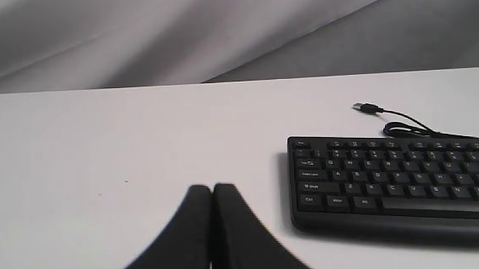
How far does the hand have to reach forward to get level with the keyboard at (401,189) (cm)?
22.8 centimeters
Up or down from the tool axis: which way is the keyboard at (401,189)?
down
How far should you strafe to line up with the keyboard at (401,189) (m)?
0.171 meters right
